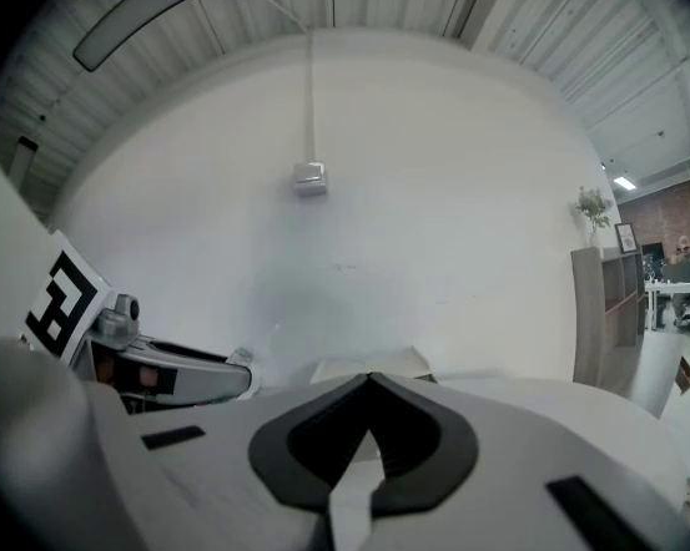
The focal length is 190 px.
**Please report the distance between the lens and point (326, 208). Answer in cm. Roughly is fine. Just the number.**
52

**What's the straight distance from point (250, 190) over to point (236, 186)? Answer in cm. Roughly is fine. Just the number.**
6

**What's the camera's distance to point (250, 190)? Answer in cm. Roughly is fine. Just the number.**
54

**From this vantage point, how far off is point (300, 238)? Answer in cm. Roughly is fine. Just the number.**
51

